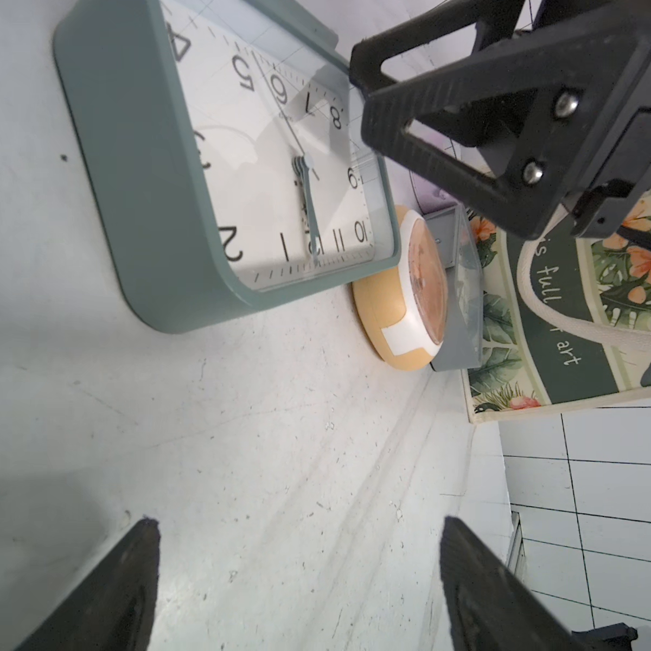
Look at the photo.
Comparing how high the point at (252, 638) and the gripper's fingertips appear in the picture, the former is lower.
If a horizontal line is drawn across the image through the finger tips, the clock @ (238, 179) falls above it.
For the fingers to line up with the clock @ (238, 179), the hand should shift 17 mm left.
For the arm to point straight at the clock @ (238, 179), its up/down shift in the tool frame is 74 mm up.
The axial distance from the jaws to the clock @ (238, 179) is 63 mm.
